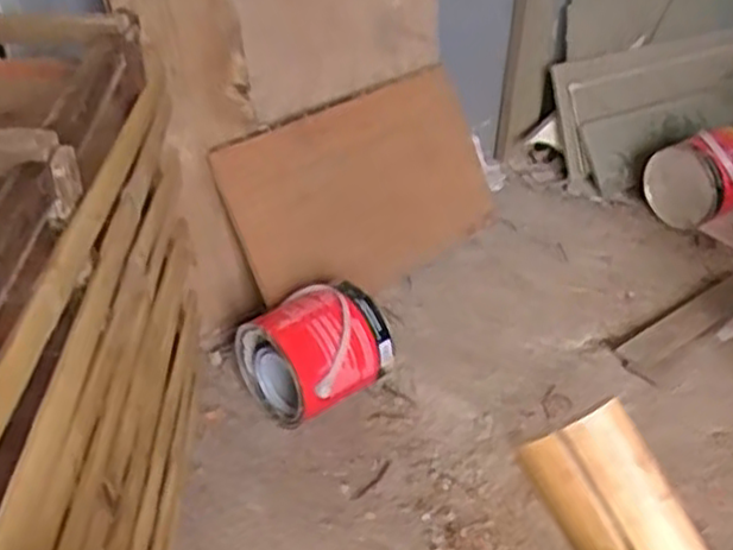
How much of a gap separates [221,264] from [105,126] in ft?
1.649

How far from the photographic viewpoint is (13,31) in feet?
2.588

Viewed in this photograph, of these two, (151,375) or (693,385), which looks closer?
(151,375)

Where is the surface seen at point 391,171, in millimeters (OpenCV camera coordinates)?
(40, -166, 1345)

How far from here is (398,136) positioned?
1.339 metres

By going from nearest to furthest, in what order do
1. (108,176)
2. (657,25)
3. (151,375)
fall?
1. (108,176)
2. (151,375)
3. (657,25)

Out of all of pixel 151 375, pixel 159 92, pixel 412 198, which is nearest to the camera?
pixel 151 375

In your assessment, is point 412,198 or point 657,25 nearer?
point 412,198

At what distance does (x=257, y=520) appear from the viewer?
1.018 m

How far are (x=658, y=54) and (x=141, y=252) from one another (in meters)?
1.324

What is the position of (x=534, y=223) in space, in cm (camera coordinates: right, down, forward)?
(30.7, -9.4, 152.8)

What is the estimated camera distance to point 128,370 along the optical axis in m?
0.726

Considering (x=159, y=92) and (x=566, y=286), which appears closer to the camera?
(x=159, y=92)

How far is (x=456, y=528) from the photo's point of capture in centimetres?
101.4

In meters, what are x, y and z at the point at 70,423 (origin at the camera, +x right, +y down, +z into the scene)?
(-0.195, 0.098, 0.564)

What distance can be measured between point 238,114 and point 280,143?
8.4cm

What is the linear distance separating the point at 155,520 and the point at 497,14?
112.9 cm

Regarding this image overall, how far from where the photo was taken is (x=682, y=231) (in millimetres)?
1511

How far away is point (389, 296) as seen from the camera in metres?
1.310

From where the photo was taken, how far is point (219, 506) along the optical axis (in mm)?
1032

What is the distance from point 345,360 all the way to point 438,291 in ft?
0.923

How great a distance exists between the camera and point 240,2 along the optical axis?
1.173m

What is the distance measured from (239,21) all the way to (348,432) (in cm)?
58.9
